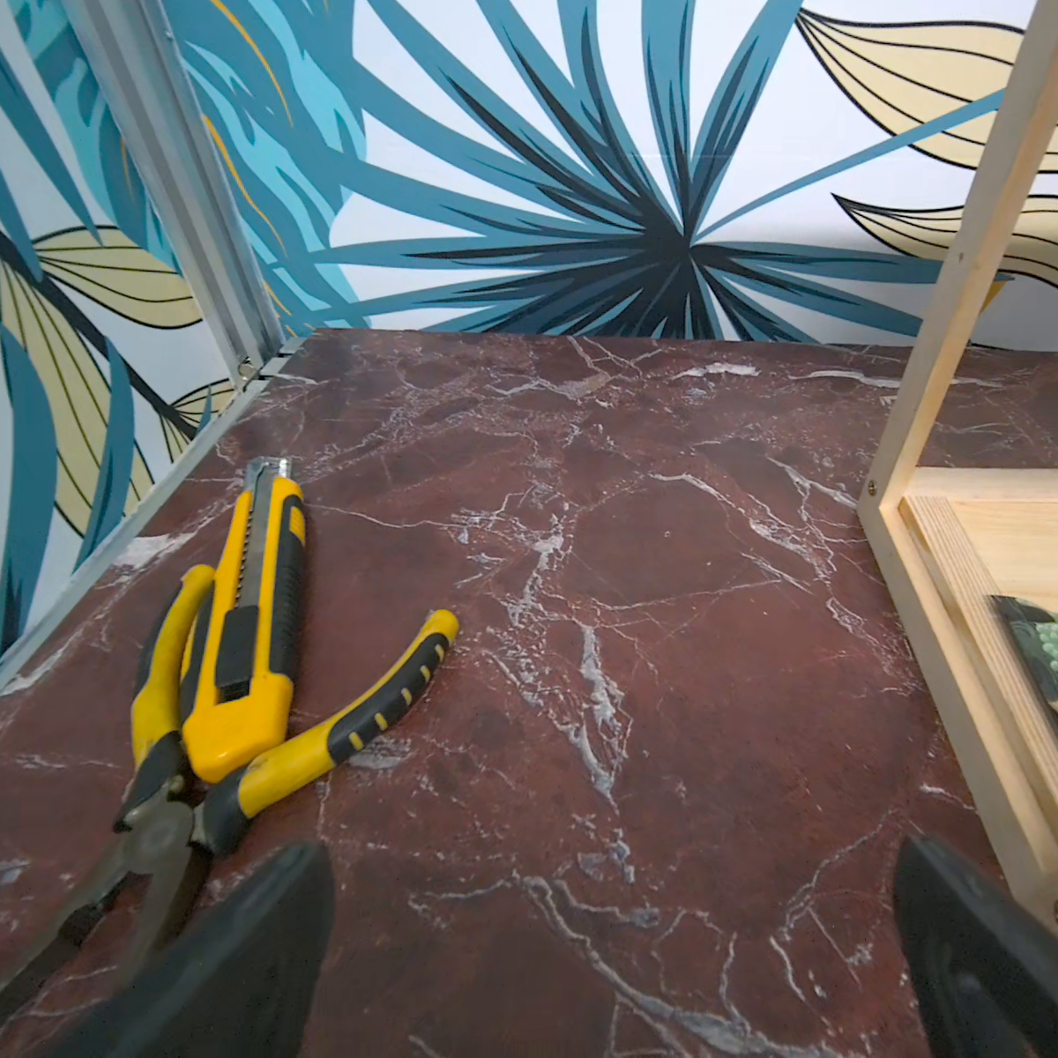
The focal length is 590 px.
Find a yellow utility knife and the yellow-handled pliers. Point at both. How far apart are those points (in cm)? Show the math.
Yellow utility knife: at (245, 641), depth ≈ 21.2 cm
Yellow-handled pliers: at (175, 835), depth ≈ 17.3 cm
Difference in the image plane ≈ 4.6 cm
Depth difference = 21.2 - 17.3 = 3.9 cm
Straight-line distance = sqrt(difference in the image plane^2 + depth difference^2) = sqrt(4.6^2 + 3.9^2) = 6.0 cm
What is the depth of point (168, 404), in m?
0.390
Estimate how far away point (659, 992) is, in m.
0.158
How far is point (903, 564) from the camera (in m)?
0.243
